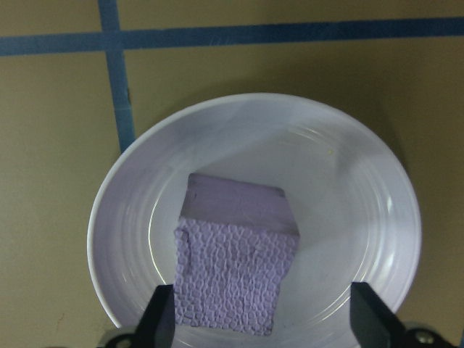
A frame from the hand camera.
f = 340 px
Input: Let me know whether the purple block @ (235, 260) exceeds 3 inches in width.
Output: no
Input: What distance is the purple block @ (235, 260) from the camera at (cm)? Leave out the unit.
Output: 15.4
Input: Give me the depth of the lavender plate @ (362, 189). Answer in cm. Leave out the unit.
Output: 20.6
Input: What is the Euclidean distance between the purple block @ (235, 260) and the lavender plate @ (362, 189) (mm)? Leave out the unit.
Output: 98
